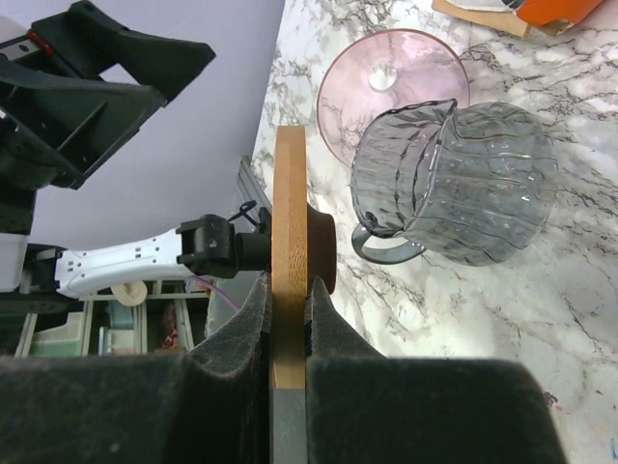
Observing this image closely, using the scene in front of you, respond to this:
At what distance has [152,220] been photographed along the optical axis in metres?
0.844

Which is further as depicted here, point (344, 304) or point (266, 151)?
point (266, 151)

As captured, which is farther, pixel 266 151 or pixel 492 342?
pixel 266 151

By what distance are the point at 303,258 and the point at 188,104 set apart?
70.8 cm

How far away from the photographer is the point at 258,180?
73.8 centimetres

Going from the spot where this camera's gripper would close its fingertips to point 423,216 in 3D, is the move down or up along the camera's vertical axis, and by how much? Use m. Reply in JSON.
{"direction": "up", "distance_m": 0.030}

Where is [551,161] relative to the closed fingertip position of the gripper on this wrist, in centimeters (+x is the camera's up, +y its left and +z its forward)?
(6.2, -14.5, 6.8)

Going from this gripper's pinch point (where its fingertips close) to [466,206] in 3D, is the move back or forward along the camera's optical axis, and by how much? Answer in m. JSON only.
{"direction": "forward", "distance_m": 0.061}

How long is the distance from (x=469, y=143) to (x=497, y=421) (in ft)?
0.657

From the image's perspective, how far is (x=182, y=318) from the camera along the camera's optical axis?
279.0 centimetres

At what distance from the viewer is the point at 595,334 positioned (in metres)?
0.207

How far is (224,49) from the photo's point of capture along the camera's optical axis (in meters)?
0.700

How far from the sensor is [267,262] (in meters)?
0.611

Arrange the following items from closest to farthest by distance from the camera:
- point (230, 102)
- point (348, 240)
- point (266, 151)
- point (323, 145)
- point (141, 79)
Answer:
point (141, 79) < point (348, 240) < point (323, 145) < point (266, 151) < point (230, 102)

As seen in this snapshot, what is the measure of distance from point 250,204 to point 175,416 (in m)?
0.614

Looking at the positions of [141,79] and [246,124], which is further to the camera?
[246,124]

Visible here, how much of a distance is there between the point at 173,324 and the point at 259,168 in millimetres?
2411

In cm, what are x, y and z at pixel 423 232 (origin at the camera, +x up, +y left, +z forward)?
(0.1, -6.3, 21.5)

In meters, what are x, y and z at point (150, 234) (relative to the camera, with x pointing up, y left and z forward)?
(0.001, 0.370, 0.863)

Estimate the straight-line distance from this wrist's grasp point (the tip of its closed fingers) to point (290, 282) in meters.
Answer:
0.031

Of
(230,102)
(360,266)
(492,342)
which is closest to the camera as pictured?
(492,342)

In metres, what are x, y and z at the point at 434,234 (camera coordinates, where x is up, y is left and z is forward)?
(0.000, -0.071, 0.220)

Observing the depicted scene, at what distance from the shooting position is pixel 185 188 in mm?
831

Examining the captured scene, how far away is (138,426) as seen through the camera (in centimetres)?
3.2

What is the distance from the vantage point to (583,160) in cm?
21.5

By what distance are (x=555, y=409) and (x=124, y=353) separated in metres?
2.631

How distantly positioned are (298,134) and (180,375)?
12.0cm
